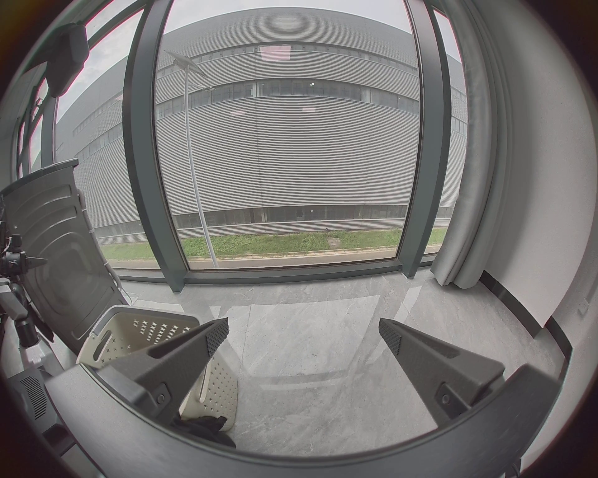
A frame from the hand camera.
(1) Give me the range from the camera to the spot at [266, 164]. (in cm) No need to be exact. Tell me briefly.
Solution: The depth of the spot at [266, 164] is 71 cm.
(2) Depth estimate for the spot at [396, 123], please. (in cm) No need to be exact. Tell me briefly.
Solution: The camera sees the spot at [396, 123] at a depth of 65 cm.
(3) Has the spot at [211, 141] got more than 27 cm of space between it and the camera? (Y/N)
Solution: Y
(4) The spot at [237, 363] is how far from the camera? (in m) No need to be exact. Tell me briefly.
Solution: The distance between the lens and the spot at [237, 363] is 0.50 m.
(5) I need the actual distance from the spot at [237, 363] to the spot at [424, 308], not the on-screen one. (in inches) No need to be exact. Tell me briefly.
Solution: The 3D distance between the spot at [237, 363] and the spot at [424, 308] comes to 36 in.
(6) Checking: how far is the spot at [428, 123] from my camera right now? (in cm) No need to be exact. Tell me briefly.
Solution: The range from the camera to the spot at [428, 123] is 59 cm.
